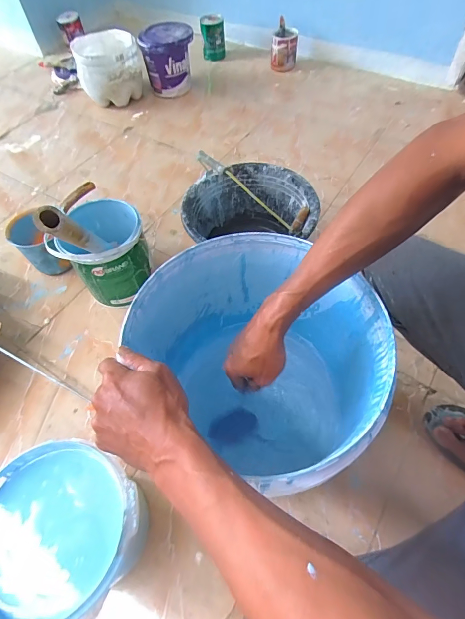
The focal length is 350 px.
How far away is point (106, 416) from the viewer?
1.048 ft

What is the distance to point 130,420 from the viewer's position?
30.9 centimetres

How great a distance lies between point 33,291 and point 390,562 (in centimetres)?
90.5

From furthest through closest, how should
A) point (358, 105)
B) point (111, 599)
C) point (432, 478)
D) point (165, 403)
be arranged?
point (358, 105)
point (432, 478)
point (111, 599)
point (165, 403)

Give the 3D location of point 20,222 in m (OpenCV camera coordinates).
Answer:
(-0.509, -0.209, 0.842)

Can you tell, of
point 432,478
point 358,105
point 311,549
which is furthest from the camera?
point 358,105

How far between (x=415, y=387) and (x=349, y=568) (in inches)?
23.95

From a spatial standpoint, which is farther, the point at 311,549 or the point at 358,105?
the point at 358,105

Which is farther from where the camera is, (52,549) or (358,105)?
(358,105)

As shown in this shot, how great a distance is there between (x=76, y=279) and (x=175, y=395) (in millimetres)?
683

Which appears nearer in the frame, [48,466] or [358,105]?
[48,466]

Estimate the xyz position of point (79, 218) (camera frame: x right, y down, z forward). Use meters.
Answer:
(-0.358, -0.214, 0.824)

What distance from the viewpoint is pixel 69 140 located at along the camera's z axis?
1.17 metres

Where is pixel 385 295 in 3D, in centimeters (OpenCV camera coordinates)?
(24.4, -2.3, 56.1)

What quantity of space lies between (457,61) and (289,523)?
69.20 inches

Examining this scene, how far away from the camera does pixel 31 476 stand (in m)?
0.49

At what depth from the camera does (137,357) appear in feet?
1.17

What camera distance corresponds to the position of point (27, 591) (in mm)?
418

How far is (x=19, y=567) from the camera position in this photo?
43.3 centimetres

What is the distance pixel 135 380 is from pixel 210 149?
1.03m

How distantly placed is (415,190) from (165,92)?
135.2cm

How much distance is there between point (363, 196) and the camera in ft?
1.11

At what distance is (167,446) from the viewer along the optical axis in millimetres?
288
